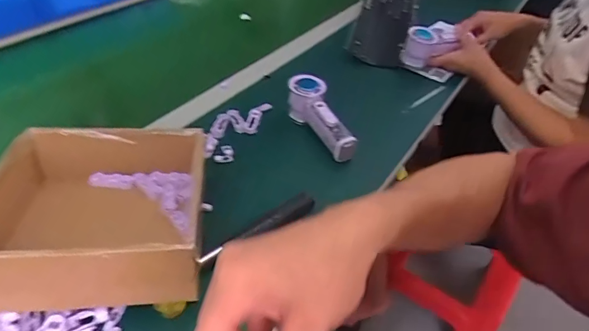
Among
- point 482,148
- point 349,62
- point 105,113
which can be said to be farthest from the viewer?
point 105,113

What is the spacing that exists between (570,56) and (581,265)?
517mm

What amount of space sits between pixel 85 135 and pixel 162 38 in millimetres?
791

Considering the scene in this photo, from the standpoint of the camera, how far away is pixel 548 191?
32.1 centimetres

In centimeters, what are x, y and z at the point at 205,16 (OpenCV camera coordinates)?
(-26.1, -43.5, 121.8)

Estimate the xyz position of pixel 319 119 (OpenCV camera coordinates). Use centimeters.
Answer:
(3.6, -6.6, 59.3)

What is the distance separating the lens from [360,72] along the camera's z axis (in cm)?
77.0

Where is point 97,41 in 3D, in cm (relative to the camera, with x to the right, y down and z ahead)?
(-51.4, -32.4, 109.7)

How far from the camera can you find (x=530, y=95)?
0.80m

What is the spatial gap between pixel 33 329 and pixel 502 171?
44.4cm

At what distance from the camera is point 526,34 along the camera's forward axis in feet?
2.77

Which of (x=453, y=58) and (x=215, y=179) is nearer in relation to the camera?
(x=215, y=179)

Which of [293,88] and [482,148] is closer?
[293,88]

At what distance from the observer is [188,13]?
115.4 cm

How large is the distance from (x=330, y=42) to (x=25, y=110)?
0.90 meters

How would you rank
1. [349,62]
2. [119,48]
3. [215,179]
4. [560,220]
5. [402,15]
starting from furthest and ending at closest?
[119,48] → [402,15] → [349,62] → [215,179] → [560,220]

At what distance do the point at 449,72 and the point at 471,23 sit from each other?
124mm

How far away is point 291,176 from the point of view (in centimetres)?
61.0

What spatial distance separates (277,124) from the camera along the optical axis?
2.126 ft

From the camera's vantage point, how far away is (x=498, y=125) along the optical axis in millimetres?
814

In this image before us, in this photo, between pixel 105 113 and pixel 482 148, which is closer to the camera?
pixel 482 148

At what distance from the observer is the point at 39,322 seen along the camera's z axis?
0.38 meters

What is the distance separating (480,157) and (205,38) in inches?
42.68
